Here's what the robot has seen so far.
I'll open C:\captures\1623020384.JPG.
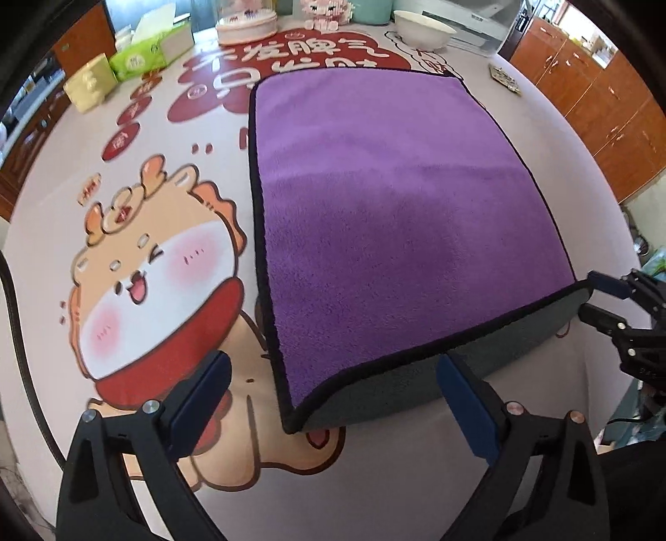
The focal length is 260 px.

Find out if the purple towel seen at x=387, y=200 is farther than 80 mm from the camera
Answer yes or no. Yes
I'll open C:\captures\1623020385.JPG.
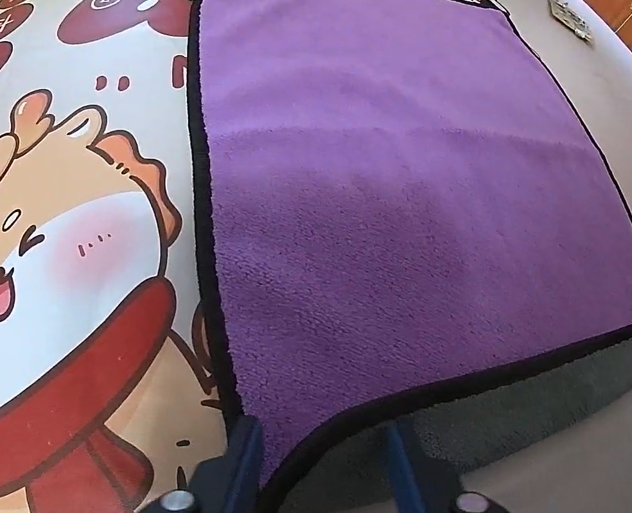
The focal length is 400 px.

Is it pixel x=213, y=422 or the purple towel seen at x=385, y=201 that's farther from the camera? purple towel seen at x=385, y=201
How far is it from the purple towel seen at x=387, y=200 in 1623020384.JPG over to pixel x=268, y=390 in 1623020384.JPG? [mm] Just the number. 148
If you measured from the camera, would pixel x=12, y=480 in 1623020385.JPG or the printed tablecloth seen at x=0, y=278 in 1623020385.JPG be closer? pixel x=12, y=480 in 1623020385.JPG
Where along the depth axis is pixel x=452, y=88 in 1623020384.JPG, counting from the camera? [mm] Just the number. 242
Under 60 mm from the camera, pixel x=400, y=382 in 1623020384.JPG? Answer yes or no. No
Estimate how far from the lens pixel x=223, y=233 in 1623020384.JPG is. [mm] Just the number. 161
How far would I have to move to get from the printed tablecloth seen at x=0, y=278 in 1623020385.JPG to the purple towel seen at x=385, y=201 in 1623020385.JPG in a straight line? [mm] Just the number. 178
